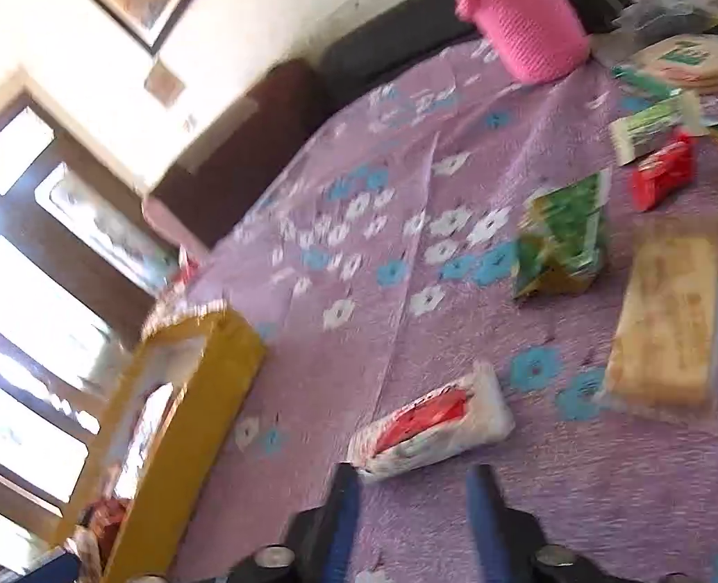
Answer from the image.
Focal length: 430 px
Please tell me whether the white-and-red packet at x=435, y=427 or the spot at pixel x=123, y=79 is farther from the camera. The spot at pixel x=123, y=79.
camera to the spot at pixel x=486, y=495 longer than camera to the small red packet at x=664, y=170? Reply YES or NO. NO.
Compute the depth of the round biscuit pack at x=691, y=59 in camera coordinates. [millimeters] 179 millimeters.
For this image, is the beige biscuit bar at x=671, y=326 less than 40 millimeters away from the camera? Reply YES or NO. NO.
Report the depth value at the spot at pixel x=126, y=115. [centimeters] 253 centimeters.
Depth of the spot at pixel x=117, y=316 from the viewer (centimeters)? 290 centimeters.
